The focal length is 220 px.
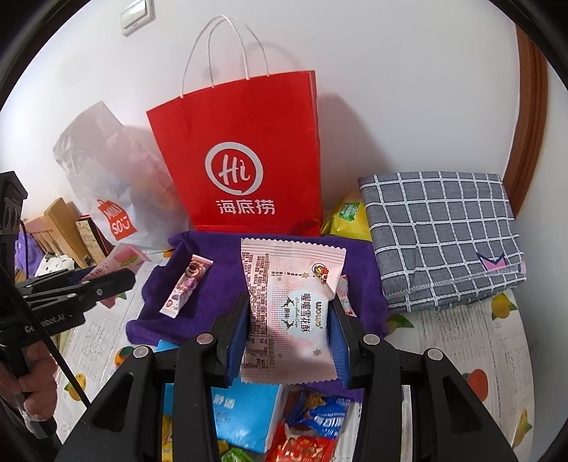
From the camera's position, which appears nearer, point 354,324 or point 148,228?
point 354,324

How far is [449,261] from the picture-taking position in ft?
0.89

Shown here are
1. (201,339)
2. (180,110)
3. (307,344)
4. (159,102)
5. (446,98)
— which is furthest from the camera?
(159,102)

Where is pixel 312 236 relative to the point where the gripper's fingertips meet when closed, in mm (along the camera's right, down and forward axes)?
(36, -45, 215)

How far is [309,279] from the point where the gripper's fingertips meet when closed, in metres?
0.03

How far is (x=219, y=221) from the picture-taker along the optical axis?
0.36 metres

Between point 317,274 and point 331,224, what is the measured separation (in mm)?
256

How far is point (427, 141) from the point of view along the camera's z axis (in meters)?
0.32

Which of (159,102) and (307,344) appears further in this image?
(159,102)

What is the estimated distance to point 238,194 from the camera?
0.31 metres

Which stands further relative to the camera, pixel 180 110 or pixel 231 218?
pixel 231 218

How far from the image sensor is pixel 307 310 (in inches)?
4.00

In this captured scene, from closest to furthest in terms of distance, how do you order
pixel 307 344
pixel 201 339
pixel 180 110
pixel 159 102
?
1. pixel 201 339
2. pixel 307 344
3. pixel 180 110
4. pixel 159 102

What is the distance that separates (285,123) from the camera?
226mm

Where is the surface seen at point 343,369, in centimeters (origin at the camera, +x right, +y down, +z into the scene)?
(2.1, 4.8, 7.1)

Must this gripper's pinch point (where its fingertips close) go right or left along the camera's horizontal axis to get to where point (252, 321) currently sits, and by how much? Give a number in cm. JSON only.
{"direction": "left", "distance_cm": 1.9}

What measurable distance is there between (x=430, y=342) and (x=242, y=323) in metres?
0.27

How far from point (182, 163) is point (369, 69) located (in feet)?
1.08

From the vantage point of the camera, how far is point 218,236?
37.0cm

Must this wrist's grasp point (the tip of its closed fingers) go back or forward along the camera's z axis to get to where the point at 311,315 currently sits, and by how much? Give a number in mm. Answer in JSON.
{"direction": "back", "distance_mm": 28}

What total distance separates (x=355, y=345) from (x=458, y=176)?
1.325 feet

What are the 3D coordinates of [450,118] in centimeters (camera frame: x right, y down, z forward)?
(30.2, -23.0, 27.5)

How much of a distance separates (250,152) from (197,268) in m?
0.21

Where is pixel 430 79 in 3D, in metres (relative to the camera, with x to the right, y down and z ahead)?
(0.243, -0.279, 0.237)

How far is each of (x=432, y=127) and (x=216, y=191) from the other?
1.307 feet

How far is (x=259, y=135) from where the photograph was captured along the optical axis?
239 millimetres

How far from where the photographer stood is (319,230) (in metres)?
0.35
